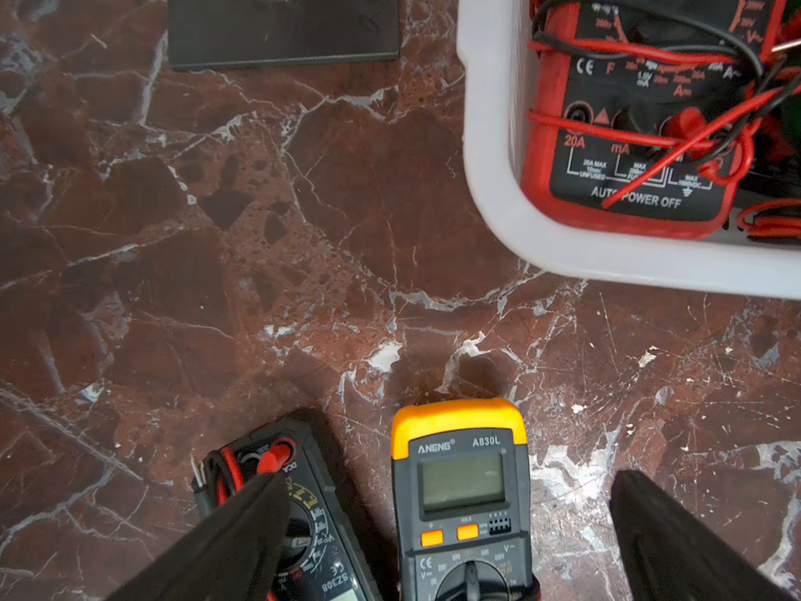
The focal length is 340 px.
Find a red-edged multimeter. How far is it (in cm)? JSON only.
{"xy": [627, 93], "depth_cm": 13.1}
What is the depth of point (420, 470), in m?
0.163
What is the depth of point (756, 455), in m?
0.204
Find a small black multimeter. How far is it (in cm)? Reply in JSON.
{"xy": [458, 442], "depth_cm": 16.7}
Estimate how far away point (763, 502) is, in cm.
20.2
